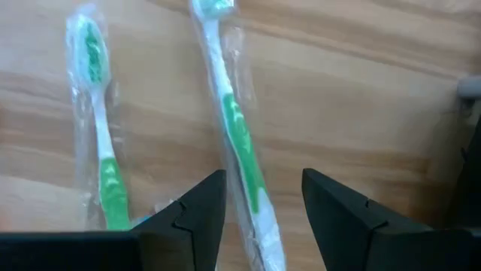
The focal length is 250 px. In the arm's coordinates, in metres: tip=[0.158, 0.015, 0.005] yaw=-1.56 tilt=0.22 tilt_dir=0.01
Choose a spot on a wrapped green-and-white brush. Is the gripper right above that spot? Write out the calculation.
Wrapped green-and-white brush: pixel (240, 143)
Where the gripper would land: (264, 164)
Offset right in the image: about -0.013 m
Offset up in the image: about 0.012 m
Image right, in the arm's axes = (cos(yaw), sin(yaw)) = (cos(-1.56), sin(-1.56)) = (0.011, -1.000)
Image up, in the arm's axes = (-sin(yaw), cos(yaw)) = (1.000, 0.011)
Move = offset right * image right + offset up * image up = -0.013 * (0.011, -1.000) + 0.012 * (1.000, 0.011) = (0.012, 0.013) m
Goal = tip + move = (0.158, 0.015) + (0.012, 0.013) = (0.170, 0.028) m
Distance to move = sqrt(0.012^2 + 0.013^2) = 0.018 m
Lined up (within 0.02 m)? 0.018 < 0.02, so yes
